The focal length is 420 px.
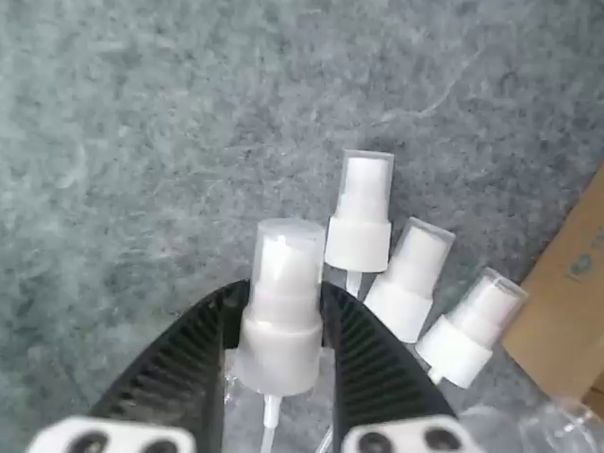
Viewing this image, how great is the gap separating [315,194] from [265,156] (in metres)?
0.025

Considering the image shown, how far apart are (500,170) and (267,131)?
94mm

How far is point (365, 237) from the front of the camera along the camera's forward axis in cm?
16.4

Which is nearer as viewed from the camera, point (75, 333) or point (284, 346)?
point (284, 346)

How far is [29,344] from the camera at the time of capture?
18.8 cm

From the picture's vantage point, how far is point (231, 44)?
6.50 inches

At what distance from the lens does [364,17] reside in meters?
0.163

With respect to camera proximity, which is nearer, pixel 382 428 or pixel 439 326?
pixel 382 428

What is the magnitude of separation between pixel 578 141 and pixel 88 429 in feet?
0.613

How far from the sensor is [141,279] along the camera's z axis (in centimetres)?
17.9

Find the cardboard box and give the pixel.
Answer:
(566, 302)

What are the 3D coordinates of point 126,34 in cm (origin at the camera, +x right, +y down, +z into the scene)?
(-7.1, -7.4, 16.5)

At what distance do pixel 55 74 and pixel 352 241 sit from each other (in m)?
0.134

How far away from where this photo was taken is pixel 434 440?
2.95 inches

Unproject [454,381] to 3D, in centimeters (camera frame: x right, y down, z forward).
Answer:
(5.6, 6.0, 16.7)

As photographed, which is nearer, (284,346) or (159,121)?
(284,346)

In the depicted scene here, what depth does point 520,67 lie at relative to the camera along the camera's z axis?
16.5 cm

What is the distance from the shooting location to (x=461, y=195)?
17.0cm
